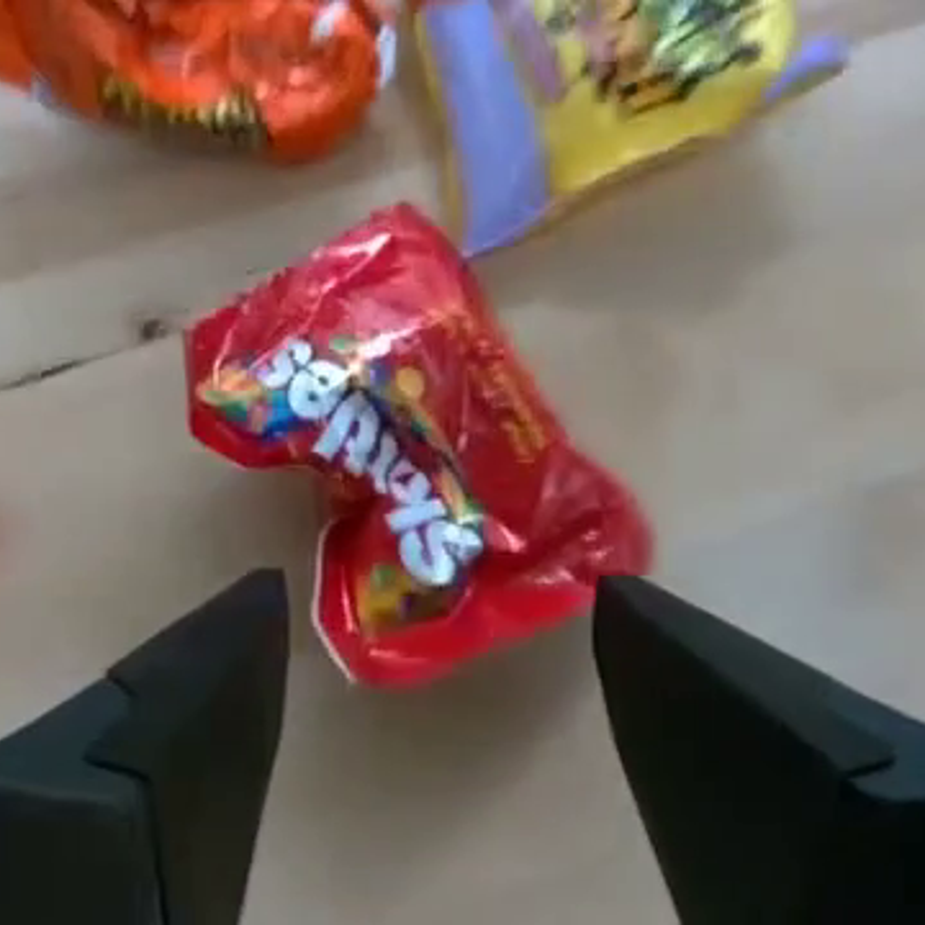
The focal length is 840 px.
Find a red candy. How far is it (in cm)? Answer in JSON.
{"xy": [361, 381], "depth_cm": 13.2}
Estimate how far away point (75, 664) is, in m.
0.147
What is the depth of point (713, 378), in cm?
15.9
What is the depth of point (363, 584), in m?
0.133
